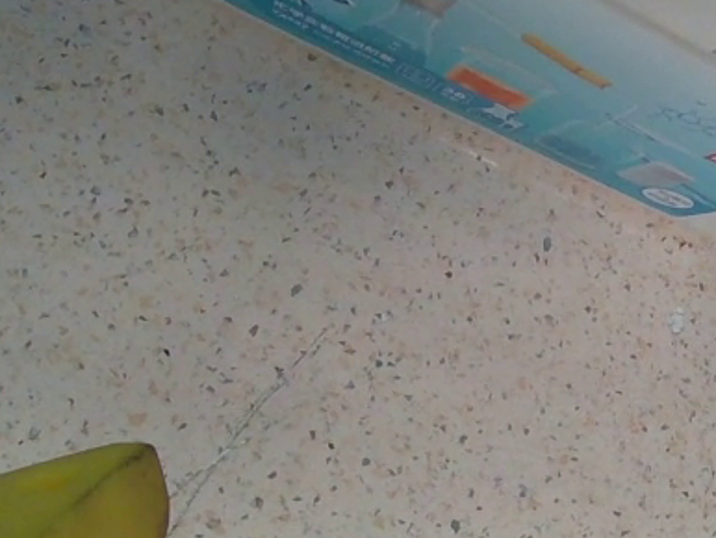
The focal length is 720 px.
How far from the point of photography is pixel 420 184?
0.258 metres

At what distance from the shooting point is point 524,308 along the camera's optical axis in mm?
262

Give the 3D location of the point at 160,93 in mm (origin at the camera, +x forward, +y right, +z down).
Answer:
(242, -64, -58)

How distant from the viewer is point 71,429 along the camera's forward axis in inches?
8.95

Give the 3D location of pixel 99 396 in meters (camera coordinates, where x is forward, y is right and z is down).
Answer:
(0.230, -0.077, 0.038)

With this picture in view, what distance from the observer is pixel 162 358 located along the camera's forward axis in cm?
23.4

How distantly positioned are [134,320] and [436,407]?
10.3cm

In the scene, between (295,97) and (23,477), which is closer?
(23,477)

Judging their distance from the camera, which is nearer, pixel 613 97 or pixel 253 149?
pixel 613 97

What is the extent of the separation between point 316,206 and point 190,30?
72 mm

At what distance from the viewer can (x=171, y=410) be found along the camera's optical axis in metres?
0.233

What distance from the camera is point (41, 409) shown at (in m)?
0.226

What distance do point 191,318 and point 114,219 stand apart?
3.9 cm

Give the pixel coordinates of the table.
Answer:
(318, 392)

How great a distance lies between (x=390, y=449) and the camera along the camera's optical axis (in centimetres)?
24.7

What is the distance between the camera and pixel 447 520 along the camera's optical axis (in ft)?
0.815

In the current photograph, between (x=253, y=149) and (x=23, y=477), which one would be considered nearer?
(x=23, y=477)

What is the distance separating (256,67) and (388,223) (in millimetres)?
70
